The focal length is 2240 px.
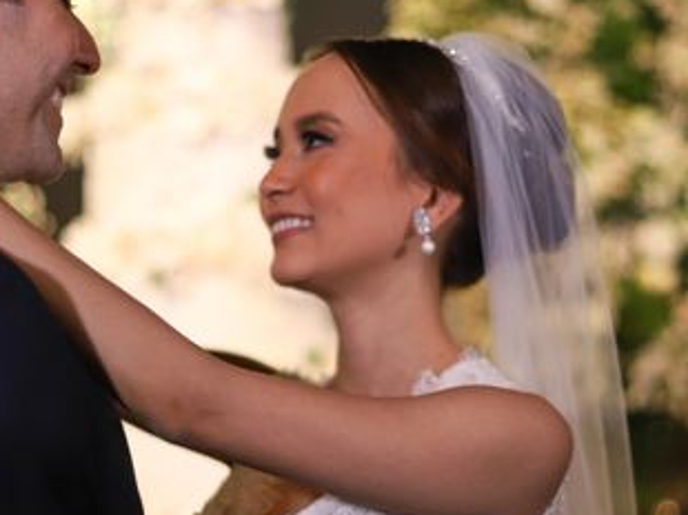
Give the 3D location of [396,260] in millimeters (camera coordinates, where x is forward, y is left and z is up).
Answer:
(3067, -71, -5)

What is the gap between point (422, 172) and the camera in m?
3.06

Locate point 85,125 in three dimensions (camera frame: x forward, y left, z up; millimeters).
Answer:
(4303, 496, 253)

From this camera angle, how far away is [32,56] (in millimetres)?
2271

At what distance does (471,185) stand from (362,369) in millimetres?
295

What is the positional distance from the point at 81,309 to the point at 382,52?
3.01 ft

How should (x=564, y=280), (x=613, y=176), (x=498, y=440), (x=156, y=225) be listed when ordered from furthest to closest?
(x=613, y=176)
(x=156, y=225)
(x=564, y=280)
(x=498, y=440)

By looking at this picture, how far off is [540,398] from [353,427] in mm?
304

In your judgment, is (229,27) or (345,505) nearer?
(345,505)

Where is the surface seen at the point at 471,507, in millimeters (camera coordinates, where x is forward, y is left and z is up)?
(2737, -156, -305)

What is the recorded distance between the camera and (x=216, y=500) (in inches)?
122

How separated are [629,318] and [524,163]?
6.58 ft

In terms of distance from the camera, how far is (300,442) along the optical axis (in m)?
2.55

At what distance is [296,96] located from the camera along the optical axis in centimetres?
311

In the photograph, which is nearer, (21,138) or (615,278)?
(21,138)

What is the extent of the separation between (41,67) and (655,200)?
2.93m

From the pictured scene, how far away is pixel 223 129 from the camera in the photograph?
14.0 ft

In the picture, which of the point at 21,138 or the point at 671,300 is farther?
the point at 671,300

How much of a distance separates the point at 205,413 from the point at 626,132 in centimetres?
278

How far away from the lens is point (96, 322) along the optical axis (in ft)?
7.63

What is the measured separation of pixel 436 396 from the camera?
2.71 metres

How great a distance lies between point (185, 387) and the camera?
7.90 feet

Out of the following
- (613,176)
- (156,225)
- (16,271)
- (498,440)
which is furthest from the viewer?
(613,176)
